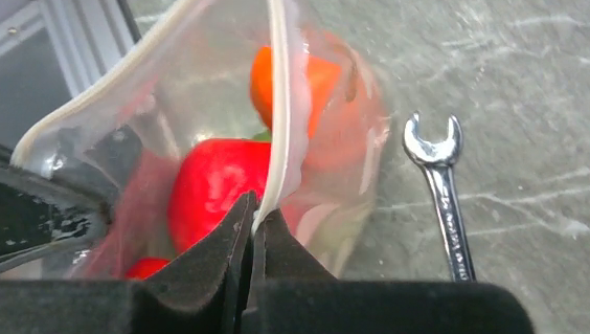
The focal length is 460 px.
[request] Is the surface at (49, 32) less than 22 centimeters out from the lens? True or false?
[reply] false
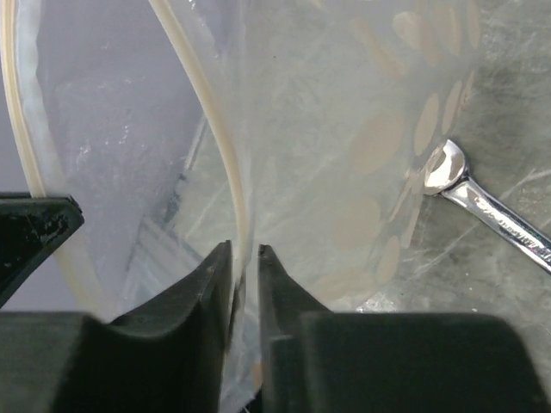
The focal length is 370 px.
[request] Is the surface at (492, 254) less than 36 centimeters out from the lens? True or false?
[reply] true
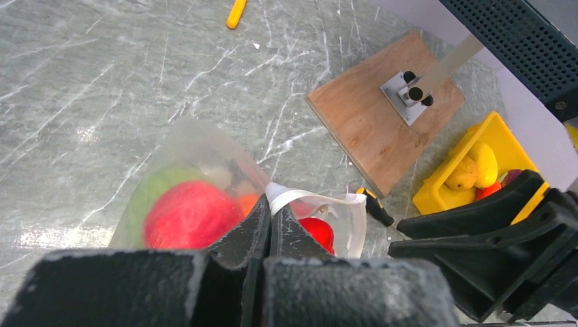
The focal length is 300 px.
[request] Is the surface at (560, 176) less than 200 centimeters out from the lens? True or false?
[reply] true
